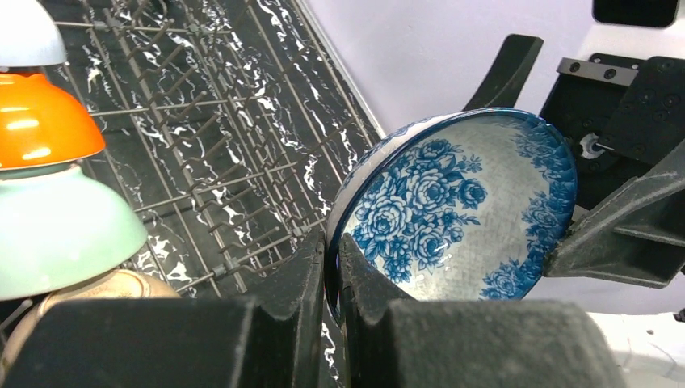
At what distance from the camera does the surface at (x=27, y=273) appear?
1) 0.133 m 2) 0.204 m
2)
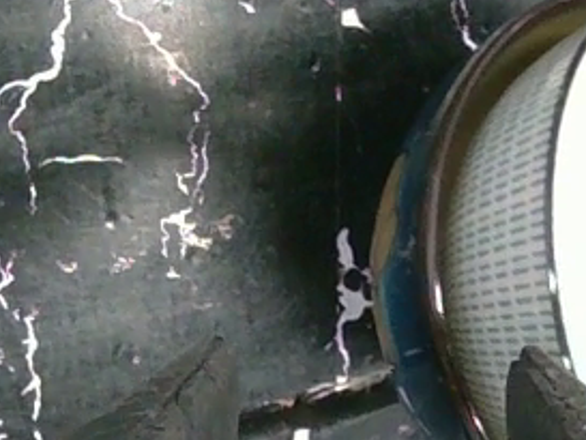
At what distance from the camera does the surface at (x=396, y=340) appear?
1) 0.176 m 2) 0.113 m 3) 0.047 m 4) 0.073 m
1)
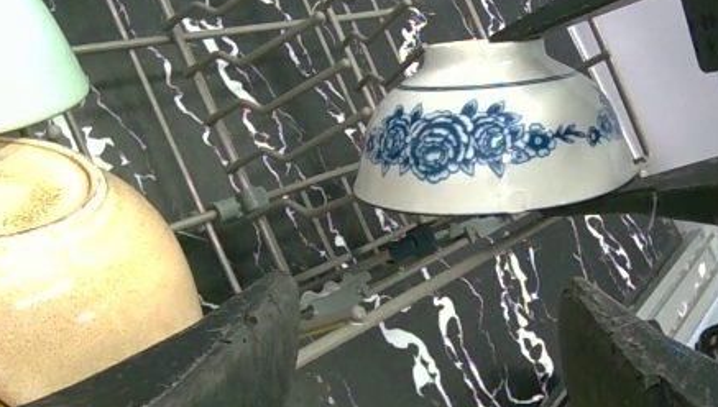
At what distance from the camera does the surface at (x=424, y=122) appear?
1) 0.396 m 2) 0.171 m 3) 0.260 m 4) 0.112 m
3)
